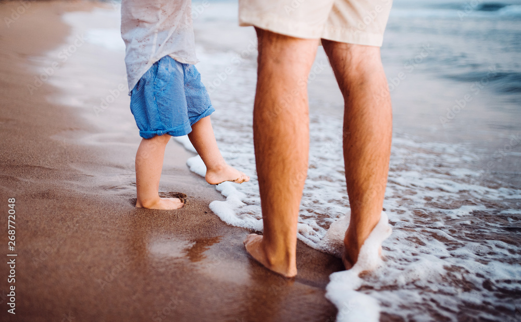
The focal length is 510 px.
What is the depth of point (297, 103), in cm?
97.6
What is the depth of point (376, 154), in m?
1.049
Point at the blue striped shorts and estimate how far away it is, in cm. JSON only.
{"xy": [169, 99], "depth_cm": 123.3}
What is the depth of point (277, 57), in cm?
96.6
